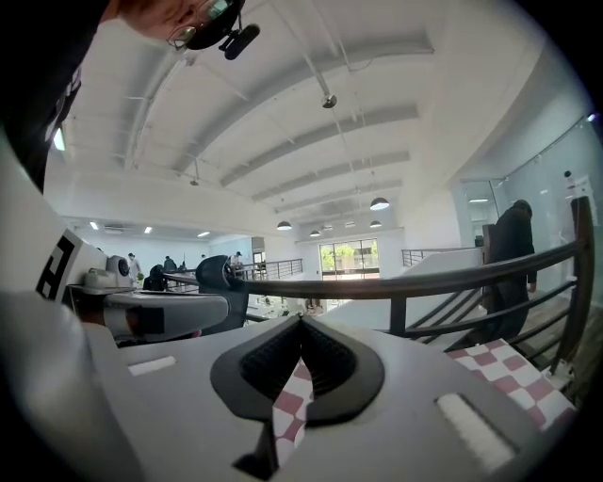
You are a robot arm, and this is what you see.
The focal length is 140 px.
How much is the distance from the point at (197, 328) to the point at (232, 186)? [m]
5.0m
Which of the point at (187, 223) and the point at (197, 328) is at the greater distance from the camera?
The point at (187, 223)
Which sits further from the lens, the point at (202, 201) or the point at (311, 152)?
The point at (202, 201)
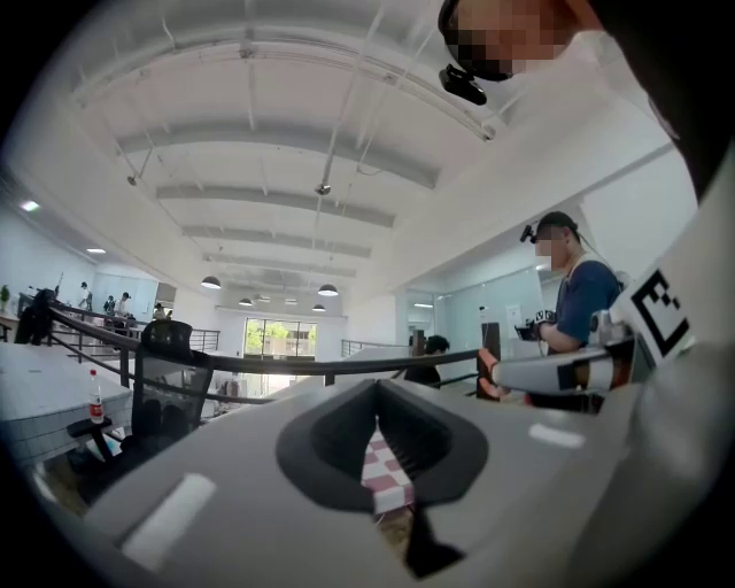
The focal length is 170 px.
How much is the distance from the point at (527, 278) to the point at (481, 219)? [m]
2.0m
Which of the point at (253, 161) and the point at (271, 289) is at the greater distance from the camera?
The point at (271, 289)
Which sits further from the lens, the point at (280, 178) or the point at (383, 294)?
The point at (383, 294)
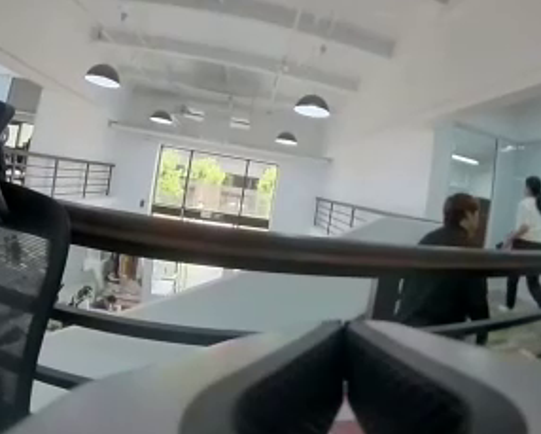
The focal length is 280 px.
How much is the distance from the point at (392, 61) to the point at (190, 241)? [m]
4.5m
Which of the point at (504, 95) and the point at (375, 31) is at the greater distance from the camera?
The point at (375, 31)
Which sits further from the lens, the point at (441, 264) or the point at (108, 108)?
The point at (108, 108)
